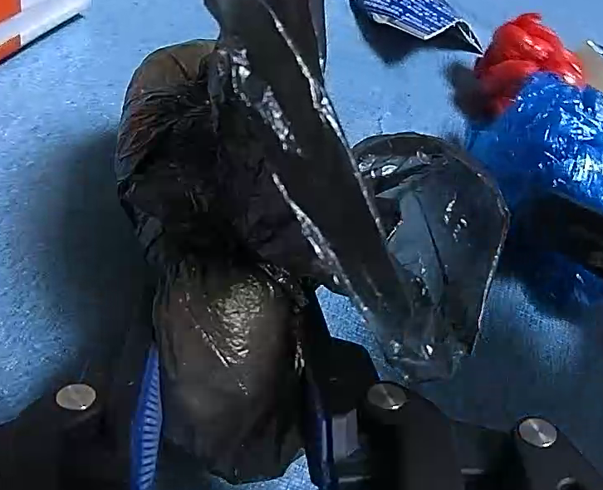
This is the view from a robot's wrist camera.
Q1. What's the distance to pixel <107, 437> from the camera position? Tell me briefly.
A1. The distance between the lens and pixel <107, 437> is 7.4cm.

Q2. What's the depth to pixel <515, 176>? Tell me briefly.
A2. The depth of pixel <515, 176> is 18.2cm.

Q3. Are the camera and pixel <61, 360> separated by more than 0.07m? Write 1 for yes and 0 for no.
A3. 1

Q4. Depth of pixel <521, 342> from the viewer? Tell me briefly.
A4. Pixel <521, 342> is at a depth of 18.9cm.

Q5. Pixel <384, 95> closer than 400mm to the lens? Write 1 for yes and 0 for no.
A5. 1

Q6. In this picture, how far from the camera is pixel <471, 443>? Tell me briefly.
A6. In camera coordinates, pixel <471, 443> has a depth of 7.8cm.

